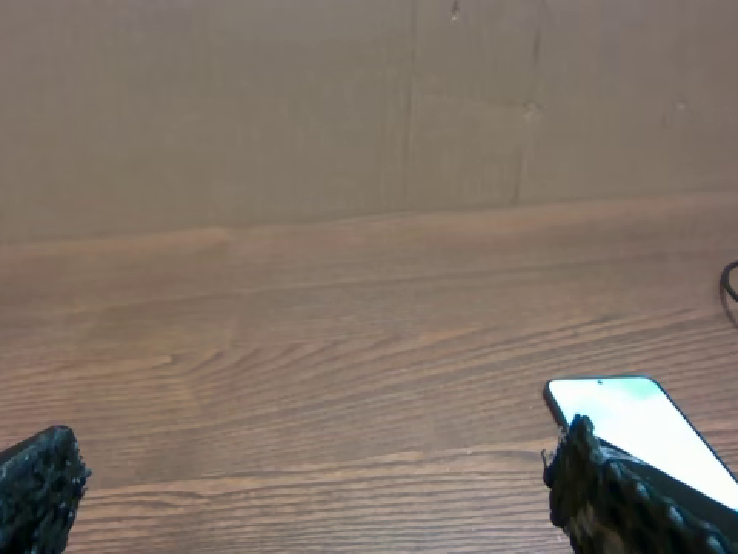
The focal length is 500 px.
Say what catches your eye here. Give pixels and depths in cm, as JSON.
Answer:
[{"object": "brown cardboard wall", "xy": [292, 106], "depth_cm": 56.1}]

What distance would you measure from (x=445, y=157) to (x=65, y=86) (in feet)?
1.430

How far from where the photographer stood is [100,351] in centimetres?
38.5

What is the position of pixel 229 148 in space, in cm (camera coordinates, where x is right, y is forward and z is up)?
(-16.2, 56.8, 14.9)

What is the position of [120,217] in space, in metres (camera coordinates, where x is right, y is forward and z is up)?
(-0.301, 0.582, 0.072)

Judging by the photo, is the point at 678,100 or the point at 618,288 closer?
the point at 618,288

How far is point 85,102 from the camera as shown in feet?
1.694

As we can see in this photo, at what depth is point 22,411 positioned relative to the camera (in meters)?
0.326

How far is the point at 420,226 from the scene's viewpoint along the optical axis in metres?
0.597

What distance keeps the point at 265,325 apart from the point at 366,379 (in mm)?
108

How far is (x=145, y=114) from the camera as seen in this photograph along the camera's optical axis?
0.535m

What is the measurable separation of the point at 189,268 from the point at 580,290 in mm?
382

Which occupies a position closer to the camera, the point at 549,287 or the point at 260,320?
the point at 260,320

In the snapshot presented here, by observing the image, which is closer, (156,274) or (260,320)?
(260,320)

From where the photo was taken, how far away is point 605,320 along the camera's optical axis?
432 mm

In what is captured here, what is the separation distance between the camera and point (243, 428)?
12.58 inches

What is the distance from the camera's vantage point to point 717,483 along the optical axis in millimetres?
284

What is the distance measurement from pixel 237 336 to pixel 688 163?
2.041 ft
